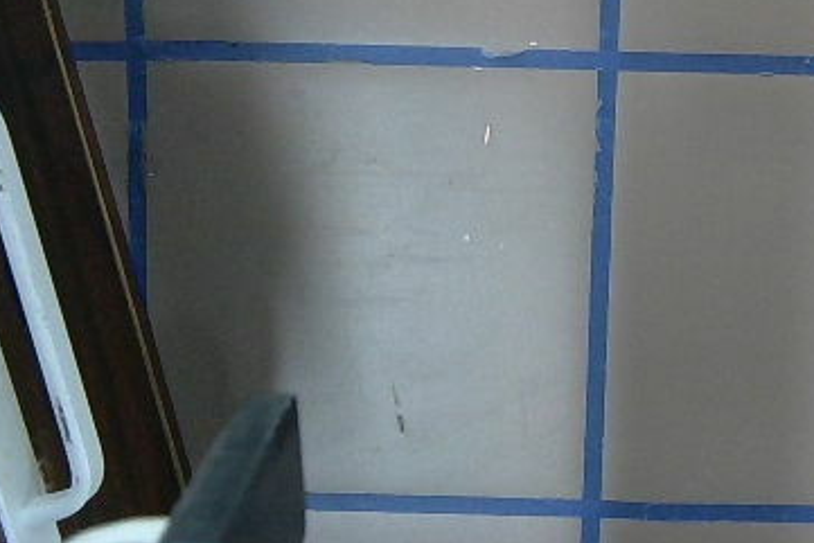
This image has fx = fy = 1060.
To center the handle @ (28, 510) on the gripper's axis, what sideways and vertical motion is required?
20.0 cm left, then 13.0 cm down.

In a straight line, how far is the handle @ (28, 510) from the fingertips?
30.6 cm.

